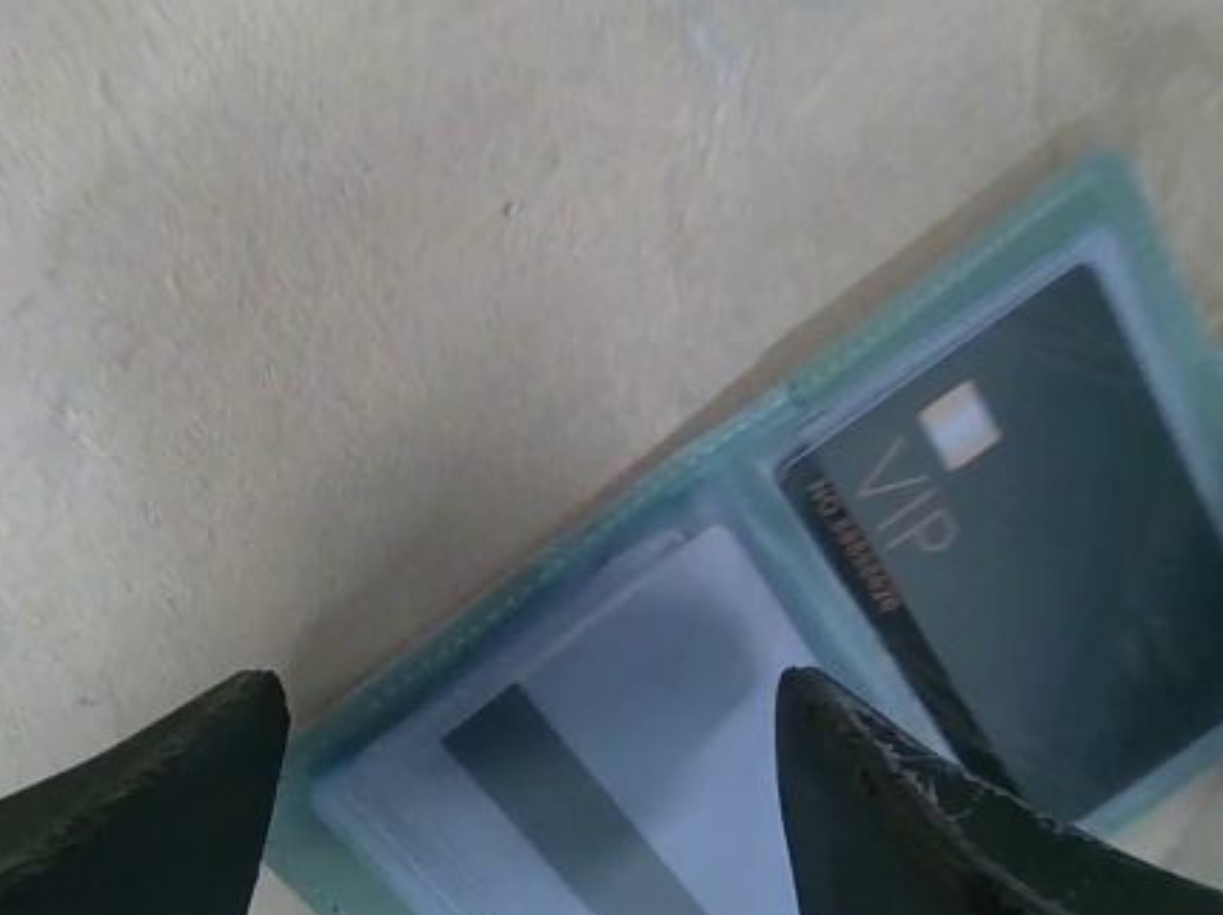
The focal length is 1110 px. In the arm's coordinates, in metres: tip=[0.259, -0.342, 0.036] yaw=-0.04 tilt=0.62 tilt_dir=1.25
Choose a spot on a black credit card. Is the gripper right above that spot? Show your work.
Black credit card: pixel (1019, 531)
Spot straight below the gripper: (514, 668)
Error right in the picture ≈ 0.077 m
Error up in the picture ≈ 0.017 m
Picture right, in the arm's axes = (cos(yaw), sin(yaw)) = (cos(-0.04), sin(-0.04)) = (0.999, -0.040)
Picture up, in the arm's axes = (-sin(yaw), cos(yaw)) = (0.040, 0.999)
Move = error right × picture right + error up × picture up = 0.077 × (0.999, -0.040) + 0.017 × (0.040, 0.999) = (0.078, 0.014) m
Goal = tip + move = (0.259, -0.342) + (0.078, 0.014) = (0.337, -0.328) m
Length of the move = √(0.078² + 0.014²) = 0.079 m
Lined up (within 0.02 m)? 0.079 ≥ 0.02, so no
